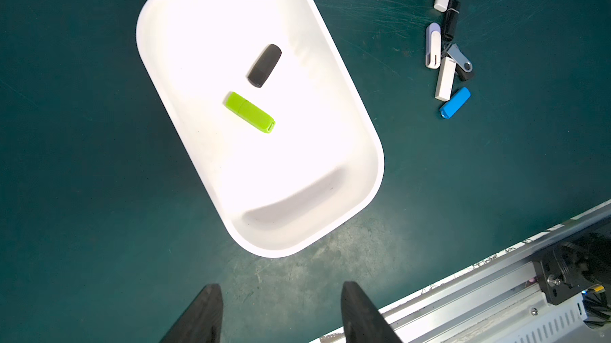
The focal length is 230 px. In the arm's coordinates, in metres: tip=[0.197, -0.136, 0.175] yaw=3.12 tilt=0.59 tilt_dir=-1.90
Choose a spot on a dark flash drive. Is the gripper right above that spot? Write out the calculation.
Dark flash drive: pixel (270, 57)
Spot straight below the gripper: (256, 213)
Gap right in the image ~ 0.014 m
Gap up in the image ~ 0.163 m
Image right, in the arm's axes = (cos(yaw), sin(yaw)) = (cos(3.12), sin(3.12)) = (-1.000, 0.022)
Image up, in the arm's axes = (-sin(yaw), cos(yaw)) = (-0.022, -1.000)
Move = gap right * image right + gap up * image up = 0.014 * (-1.000, 0.022) + 0.163 * (-0.022, -1.000) = (-0.018, -0.163) m
Target = tip + move = (0.197, -0.136) + (-0.018, -0.163) = (0.179, -0.299) m
Distance to move = sqrt((-0.018)**2 + (-0.163)**2) = 0.164 m
Lined up (within 0.02 m)? 0.164 >= 0.02, so no
